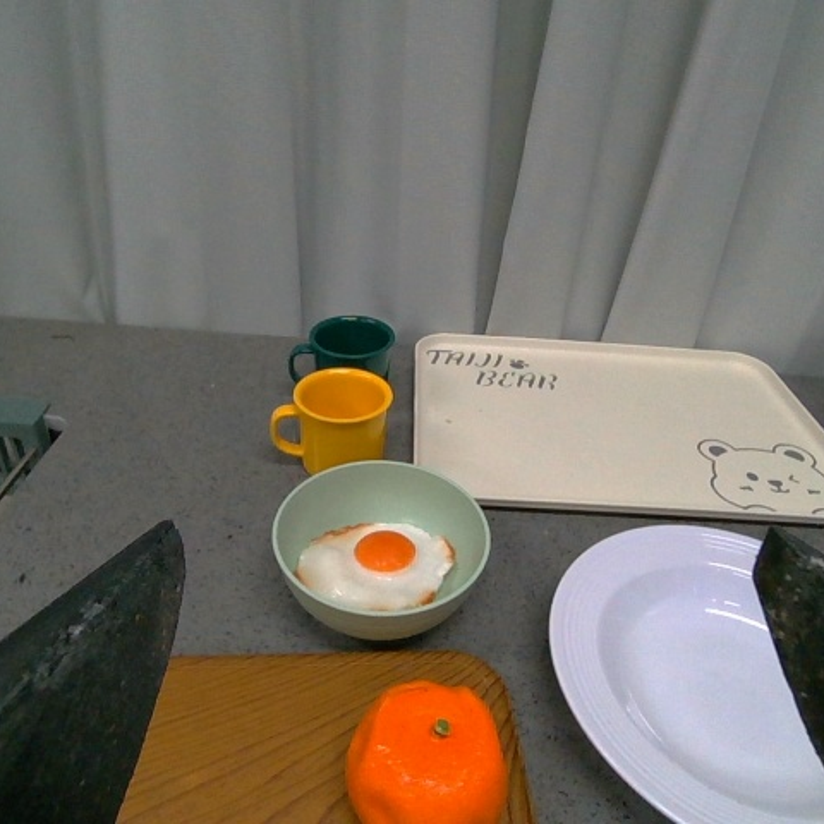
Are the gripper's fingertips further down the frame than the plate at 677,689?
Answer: no
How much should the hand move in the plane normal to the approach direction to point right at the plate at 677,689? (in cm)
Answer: 15.2 to the right, 26.8 down
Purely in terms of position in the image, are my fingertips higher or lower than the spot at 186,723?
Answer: higher
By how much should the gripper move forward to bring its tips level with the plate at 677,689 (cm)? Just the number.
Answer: 18.8
